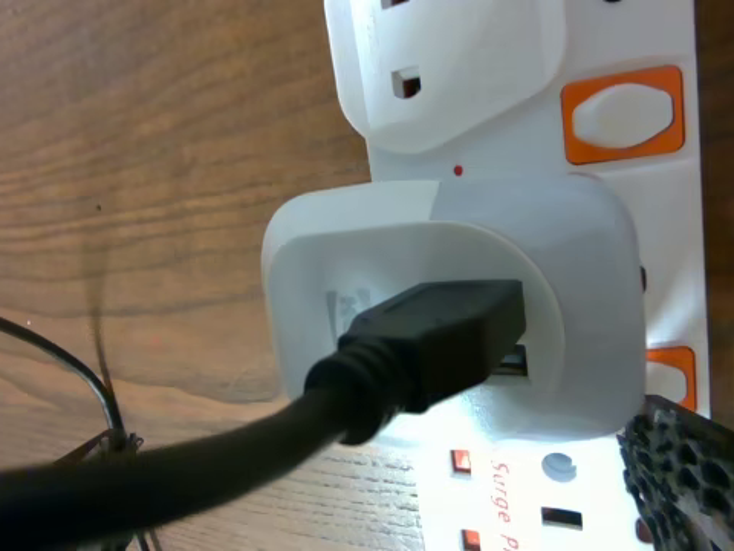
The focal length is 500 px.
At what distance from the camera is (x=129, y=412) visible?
21.2cm

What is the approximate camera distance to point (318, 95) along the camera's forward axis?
0.462ft

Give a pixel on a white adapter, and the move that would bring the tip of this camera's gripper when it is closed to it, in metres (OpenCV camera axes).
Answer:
(552, 262), offset (0.027, -0.036, -0.025)

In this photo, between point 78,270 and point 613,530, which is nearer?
point 613,530

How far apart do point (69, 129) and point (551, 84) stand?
0.588 feet

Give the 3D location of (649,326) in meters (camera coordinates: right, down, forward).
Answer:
(0.055, 0.010, 0.097)

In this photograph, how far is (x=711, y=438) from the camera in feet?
0.25

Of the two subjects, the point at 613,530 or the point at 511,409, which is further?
the point at 613,530

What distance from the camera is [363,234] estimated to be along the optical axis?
8.1 cm

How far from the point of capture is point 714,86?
101 mm

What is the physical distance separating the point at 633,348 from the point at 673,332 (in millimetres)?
34

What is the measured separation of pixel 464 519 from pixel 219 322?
103 mm

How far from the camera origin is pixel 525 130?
9.6 cm

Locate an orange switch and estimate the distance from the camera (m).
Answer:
(621, 114), 0.090 m

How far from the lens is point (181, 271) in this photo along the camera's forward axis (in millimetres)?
179

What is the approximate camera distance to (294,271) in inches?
3.53

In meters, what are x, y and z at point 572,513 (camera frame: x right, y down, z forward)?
(0.045, 0.052, 0.109)

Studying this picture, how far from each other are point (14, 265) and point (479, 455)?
223mm

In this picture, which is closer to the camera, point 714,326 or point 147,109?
point 714,326
